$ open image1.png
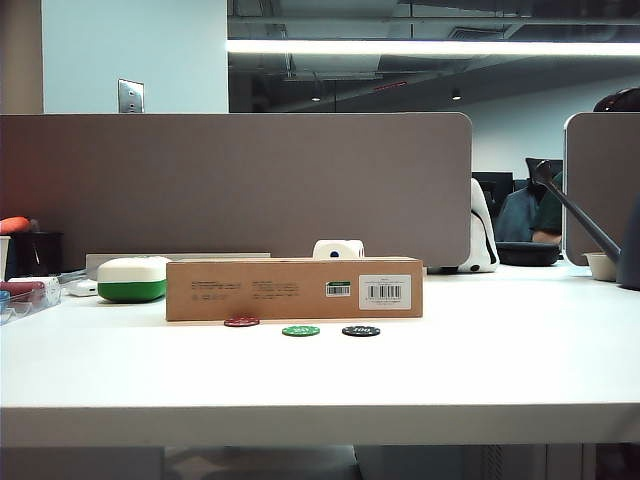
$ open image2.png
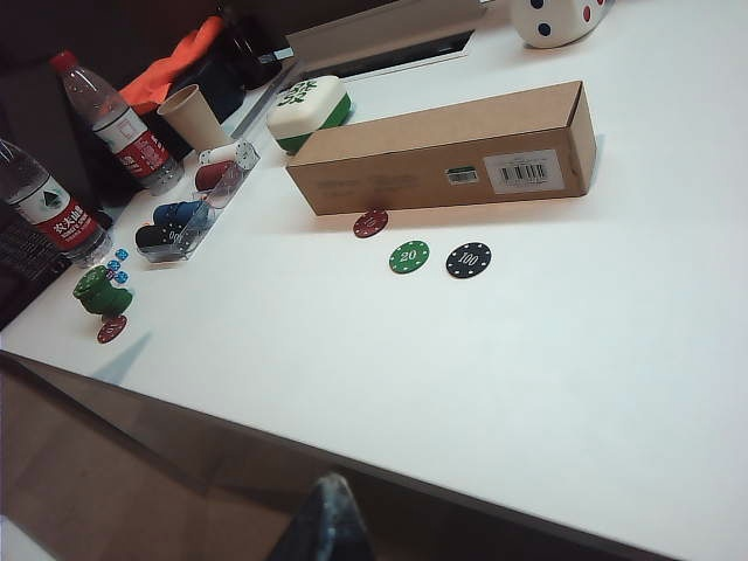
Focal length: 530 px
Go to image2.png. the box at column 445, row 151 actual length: 29.5 cm
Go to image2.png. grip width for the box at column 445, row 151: 9.1 cm
